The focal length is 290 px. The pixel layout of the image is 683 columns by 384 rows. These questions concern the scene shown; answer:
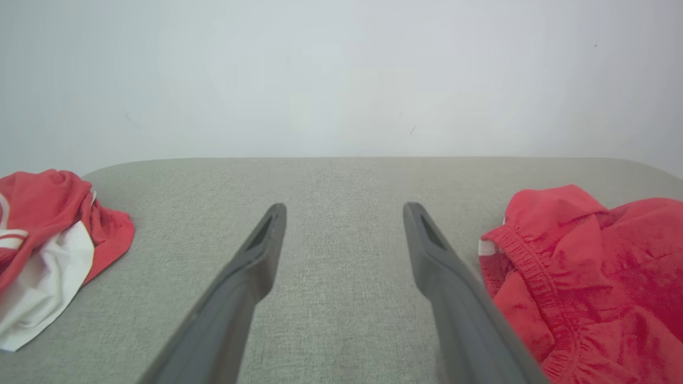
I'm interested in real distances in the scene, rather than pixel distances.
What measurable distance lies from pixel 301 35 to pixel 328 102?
133 mm

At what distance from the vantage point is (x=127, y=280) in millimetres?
235

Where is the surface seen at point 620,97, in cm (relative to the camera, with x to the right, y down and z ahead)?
(65.8, -22.5, 64.9)

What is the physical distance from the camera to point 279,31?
53.6cm

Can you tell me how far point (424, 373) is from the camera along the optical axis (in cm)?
18.3

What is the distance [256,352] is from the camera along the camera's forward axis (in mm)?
190

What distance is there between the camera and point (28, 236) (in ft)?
0.706

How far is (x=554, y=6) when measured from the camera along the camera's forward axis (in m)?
0.552

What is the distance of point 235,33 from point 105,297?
1.606 ft

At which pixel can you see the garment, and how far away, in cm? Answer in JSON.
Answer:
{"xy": [606, 273], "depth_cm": 20.1}

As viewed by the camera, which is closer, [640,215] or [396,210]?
[640,215]

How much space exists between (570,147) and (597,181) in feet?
1.155

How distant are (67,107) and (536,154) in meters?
1.050

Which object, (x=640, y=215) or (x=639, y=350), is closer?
(x=639, y=350)

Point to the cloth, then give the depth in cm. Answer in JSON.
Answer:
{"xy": [28, 245], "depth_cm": 20.7}

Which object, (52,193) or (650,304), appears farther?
(52,193)

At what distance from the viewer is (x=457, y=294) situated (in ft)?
0.229

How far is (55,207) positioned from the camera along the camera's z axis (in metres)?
0.264

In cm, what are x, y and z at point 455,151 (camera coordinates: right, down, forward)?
(27.1, -9.5, 68.0)
